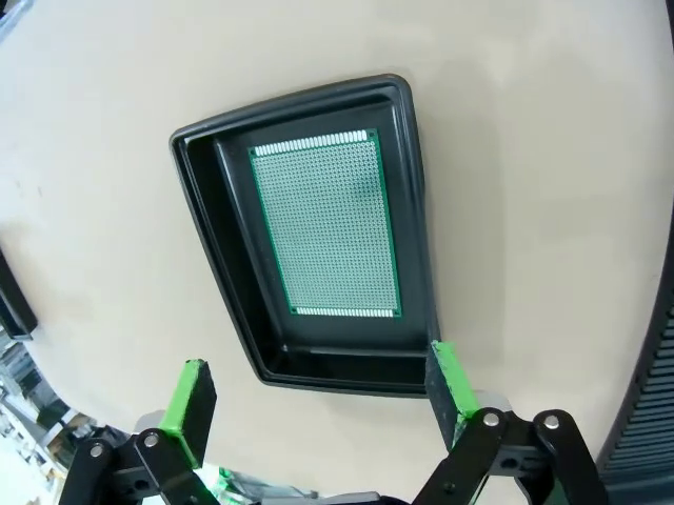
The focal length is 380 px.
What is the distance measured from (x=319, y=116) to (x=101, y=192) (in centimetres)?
21.1

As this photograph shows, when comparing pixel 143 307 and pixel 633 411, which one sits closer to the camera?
pixel 633 411

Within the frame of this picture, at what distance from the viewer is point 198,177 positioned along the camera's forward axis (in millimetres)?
214

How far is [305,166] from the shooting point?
0.215 m

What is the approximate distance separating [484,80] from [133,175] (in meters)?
0.251

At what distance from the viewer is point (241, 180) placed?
23.2 centimetres

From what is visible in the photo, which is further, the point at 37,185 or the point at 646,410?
the point at 37,185

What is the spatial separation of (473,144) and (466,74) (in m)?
0.037

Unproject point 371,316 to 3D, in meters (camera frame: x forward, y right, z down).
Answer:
(0.250, 0.021, 0.036)

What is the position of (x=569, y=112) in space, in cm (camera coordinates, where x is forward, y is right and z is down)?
(15.7, 11.5, -7.5)

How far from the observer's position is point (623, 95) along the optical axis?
141 millimetres

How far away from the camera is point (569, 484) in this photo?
66 mm

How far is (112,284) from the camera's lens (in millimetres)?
334

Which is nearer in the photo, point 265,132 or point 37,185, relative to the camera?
point 265,132

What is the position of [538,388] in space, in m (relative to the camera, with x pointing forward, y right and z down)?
(0.238, 0.143, 0.091)

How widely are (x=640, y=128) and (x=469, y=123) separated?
0.096m

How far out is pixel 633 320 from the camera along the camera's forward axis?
0.192 metres

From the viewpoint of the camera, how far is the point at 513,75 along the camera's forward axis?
0.520 ft

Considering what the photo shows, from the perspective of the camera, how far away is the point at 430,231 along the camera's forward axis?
0.212 meters

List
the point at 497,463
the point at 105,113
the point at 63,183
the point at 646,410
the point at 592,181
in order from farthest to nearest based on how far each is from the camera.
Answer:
1. the point at 63,183
2. the point at 105,113
3. the point at 646,410
4. the point at 592,181
5. the point at 497,463

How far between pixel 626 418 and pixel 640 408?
17 mm

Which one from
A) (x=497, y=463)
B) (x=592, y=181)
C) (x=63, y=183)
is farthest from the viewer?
(x=63, y=183)

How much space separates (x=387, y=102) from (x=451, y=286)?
0.371ft
